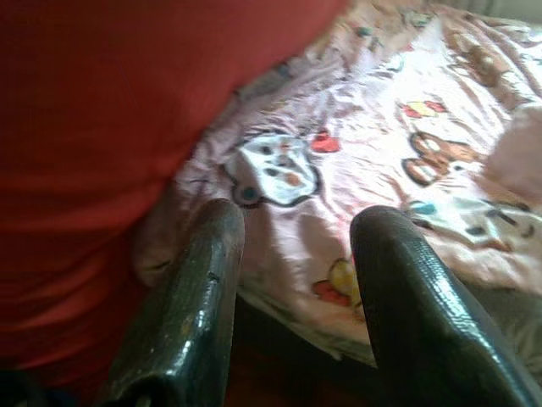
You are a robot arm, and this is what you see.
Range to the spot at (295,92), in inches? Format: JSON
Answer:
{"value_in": 31.3}
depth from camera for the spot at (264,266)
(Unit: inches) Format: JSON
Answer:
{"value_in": 20.4}
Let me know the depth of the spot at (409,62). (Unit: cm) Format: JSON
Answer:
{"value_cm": 94.0}
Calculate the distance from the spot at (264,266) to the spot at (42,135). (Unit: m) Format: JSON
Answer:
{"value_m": 0.332}
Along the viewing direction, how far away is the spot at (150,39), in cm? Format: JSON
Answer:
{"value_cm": 30.2}
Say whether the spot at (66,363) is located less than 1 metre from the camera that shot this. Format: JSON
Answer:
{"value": true}
